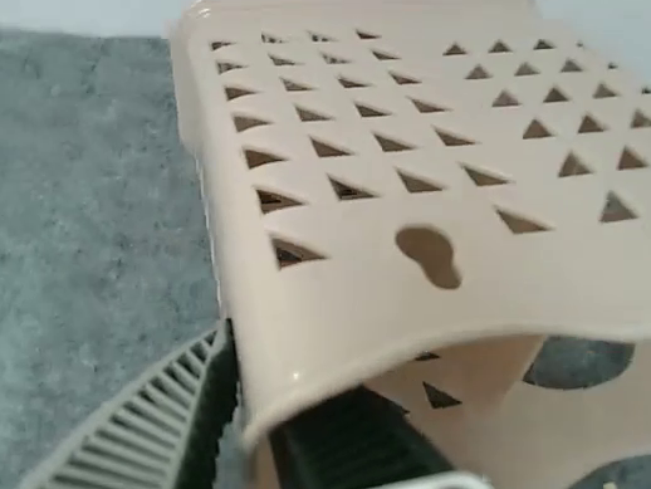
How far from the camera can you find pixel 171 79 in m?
0.283

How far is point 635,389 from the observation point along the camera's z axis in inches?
7.59

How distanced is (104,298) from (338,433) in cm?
14.3

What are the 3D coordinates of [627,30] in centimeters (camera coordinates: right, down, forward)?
(15.0, -10.7, 29.0)

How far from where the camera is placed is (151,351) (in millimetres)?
196

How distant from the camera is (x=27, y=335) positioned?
19.6cm

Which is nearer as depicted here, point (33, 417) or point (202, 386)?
point (202, 386)

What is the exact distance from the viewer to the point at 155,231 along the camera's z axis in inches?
8.91

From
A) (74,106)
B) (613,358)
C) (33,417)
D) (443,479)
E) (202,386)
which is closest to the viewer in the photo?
(443,479)

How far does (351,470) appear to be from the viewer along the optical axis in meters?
0.083

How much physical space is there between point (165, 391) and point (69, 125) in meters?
0.200

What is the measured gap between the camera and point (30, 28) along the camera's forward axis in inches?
11.53

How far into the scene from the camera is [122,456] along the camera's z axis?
8.5 cm

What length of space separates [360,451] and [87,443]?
0.138 feet

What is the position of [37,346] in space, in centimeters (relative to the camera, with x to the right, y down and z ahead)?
(-10.0, 3.5, 19.4)

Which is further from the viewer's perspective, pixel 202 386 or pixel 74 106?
pixel 74 106

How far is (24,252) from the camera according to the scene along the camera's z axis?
0.709 ft

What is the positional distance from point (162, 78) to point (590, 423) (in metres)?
0.238

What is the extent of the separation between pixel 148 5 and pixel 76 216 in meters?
0.123

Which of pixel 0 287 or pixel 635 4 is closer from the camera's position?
pixel 0 287

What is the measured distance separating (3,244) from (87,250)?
33 mm

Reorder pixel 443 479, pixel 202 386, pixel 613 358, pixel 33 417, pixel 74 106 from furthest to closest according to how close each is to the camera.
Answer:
1. pixel 74 106
2. pixel 613 358
3. pixel 33 417
4. pixel 202 386
5. pixel 443 479

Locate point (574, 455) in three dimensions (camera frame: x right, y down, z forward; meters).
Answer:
(0.078, 0.066, 0.182)
